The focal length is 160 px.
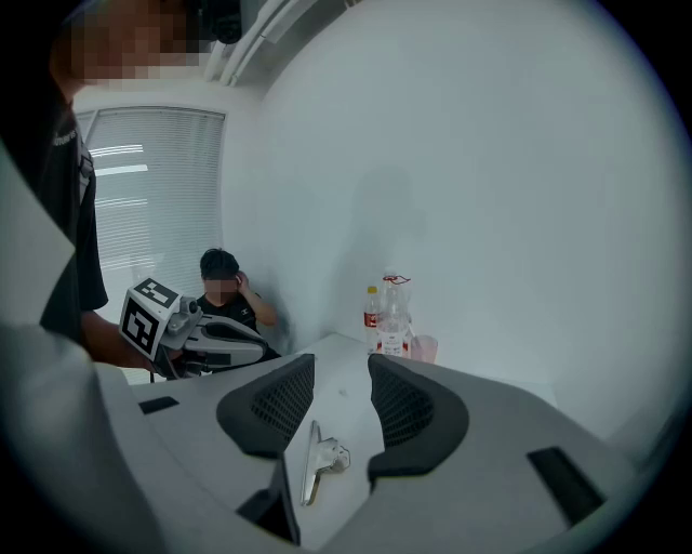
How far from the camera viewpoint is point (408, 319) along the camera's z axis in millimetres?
459

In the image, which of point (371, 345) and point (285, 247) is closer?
point (371, 345)

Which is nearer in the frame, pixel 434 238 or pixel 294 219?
pixel 434 238

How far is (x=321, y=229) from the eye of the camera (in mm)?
626

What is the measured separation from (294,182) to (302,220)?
189mm

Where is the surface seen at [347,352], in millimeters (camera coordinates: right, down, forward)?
(17, 293, 581)

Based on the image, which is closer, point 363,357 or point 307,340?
point 363,357

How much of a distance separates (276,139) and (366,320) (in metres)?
0.95

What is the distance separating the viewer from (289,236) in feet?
2.46

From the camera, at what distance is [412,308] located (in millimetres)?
464

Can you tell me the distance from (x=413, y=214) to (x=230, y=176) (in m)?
1.33

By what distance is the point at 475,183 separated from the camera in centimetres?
30.1

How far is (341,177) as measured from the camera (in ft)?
1.75

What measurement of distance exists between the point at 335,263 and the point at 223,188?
114.7cm

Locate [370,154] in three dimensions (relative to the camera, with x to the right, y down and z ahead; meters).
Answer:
(0.087, -0.384, 0.448)

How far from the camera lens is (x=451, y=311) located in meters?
0.40

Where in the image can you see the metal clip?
(319, 458)

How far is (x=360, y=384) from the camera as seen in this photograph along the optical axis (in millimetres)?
422
